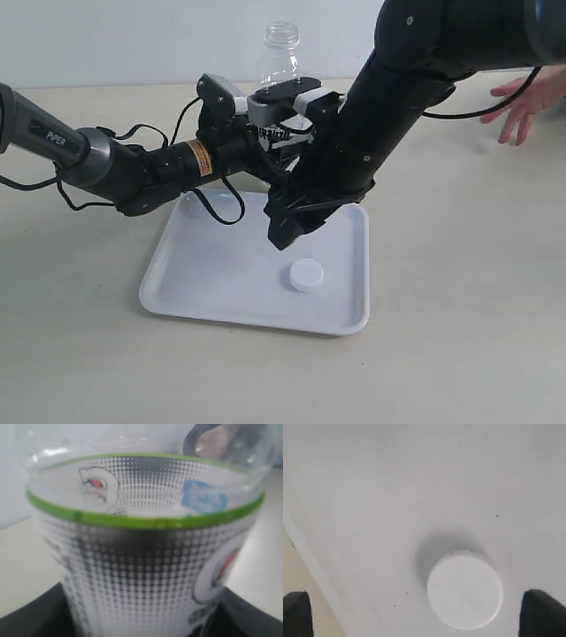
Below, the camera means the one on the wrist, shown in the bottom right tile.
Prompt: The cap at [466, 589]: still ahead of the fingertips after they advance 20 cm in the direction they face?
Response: no

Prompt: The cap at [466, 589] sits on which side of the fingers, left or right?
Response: Right, no doubt.

